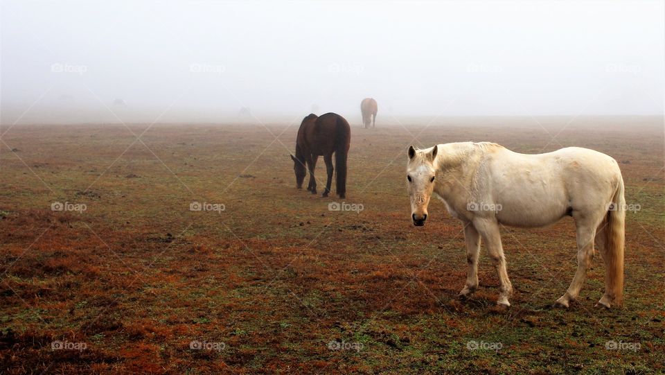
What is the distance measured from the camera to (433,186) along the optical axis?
6535 millimetres

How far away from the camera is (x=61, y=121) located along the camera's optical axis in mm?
67562

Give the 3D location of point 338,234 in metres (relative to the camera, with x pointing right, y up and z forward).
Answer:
(0.13, -1.03, 10.77)

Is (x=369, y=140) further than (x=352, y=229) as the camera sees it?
Yes

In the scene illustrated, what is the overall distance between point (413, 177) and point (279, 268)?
3198mm

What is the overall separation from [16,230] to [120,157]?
13.8 meters

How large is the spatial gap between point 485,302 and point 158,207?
9232mm

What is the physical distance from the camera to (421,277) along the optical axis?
794 cm

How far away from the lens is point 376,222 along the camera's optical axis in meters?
11.9

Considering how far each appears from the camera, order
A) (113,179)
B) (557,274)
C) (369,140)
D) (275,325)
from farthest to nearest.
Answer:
(369,140) > (113,179) > (557,274) > (275,325)

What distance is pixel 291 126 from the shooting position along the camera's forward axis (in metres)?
64.8

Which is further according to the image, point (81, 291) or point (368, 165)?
point (368, 165)

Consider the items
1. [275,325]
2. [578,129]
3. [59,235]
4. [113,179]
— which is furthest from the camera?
[578,129]

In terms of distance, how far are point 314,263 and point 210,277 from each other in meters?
1.82

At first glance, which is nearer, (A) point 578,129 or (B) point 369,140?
(B) point 369,140

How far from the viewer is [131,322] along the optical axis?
19.9 ft

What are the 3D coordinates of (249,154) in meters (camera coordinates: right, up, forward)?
(-4.32, 1.70, 25.72)

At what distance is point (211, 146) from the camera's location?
95.8 ft

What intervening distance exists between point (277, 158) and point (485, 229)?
18.6m

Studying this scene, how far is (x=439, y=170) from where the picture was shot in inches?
262

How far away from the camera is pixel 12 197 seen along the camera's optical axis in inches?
540

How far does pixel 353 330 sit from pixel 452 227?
5.96m

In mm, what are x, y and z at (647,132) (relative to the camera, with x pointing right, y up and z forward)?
(31828, 5532, 49844)
